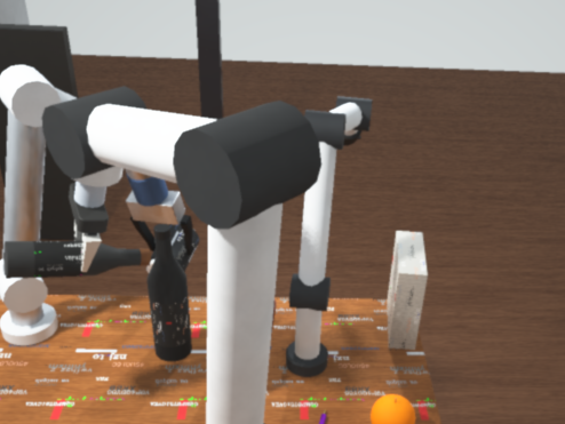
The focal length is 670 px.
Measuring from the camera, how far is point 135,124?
0.866 metres

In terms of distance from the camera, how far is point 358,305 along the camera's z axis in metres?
1.555

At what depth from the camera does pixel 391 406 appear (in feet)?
3.881

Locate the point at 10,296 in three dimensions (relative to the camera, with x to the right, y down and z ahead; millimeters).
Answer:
(-536, 168, 1358)

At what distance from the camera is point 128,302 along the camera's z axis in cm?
155.5

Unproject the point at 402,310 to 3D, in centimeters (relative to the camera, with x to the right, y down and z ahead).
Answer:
(24.8, 20.4, 137.3)

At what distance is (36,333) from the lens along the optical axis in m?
1.414

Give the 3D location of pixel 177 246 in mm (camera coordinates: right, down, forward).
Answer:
(-238, 79, 1553)

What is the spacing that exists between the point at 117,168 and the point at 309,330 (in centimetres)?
50.0

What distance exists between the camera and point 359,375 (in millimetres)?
1355

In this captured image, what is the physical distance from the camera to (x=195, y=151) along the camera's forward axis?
698 millimetres

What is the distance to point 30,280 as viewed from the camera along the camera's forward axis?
53.75 inches

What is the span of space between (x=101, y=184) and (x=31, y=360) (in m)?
0.544

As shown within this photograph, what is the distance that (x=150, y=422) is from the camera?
4.084 ft
